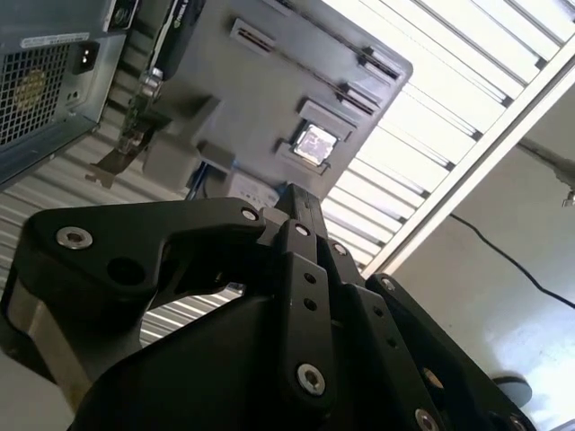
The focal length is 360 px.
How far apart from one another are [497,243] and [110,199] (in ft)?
3.315

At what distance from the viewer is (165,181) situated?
230mm

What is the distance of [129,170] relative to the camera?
1.251 ft

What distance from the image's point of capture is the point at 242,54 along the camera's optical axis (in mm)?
313

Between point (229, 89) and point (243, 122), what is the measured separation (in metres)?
0.034

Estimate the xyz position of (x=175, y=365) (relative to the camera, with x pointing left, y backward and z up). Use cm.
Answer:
(1.9, -6.1, -2.6)

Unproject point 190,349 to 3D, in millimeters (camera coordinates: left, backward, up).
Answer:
(18, -65, -25)

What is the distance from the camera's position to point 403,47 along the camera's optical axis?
12.45 inches

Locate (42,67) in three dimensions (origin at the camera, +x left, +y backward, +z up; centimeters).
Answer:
(16.6, -23.9, 10.0)

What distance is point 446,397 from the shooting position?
84 millimetres

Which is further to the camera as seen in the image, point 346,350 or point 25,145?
point 25,145

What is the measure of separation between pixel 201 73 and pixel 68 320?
297 mm

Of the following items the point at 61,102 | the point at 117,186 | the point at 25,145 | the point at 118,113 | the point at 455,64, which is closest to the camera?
the point at 25,145

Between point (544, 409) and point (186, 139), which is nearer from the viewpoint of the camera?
point (186, 139)

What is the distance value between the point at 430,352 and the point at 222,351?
0.058 metres

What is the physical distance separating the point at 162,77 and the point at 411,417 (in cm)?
27.0

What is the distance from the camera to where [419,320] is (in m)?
0.101

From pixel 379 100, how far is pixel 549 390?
223.2cm

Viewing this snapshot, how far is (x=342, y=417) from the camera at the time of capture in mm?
66

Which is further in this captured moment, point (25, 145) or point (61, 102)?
point (61, 102)

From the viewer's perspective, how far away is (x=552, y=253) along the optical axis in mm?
1026

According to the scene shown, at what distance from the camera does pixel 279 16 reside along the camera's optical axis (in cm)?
29.7

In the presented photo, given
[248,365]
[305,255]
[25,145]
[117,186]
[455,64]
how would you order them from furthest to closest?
[117,186]
[455,64]
[25,145]
[305,255]
[248,365]
